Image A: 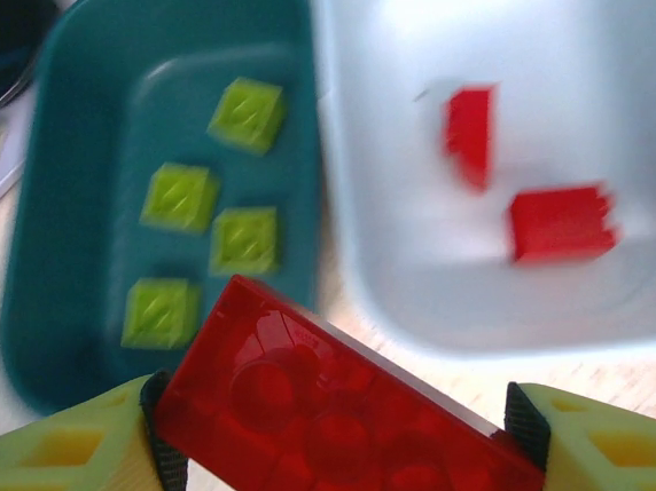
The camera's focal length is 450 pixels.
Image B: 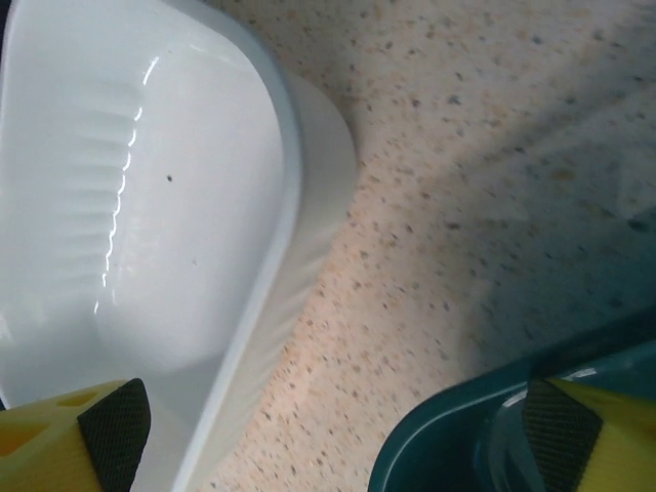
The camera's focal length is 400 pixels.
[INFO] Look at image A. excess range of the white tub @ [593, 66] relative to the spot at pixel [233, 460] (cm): 17
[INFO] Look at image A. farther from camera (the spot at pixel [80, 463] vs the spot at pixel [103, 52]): spot at pixel [103, 52]
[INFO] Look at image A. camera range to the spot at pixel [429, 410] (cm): 7
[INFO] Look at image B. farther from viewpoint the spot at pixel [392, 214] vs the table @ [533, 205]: spot at pixel [392, 214]
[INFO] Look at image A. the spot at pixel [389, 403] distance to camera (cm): 7
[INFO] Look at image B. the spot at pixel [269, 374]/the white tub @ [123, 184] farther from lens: white tub @ [123, 184]
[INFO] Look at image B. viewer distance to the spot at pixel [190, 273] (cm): 23
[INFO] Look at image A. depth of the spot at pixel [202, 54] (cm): 30
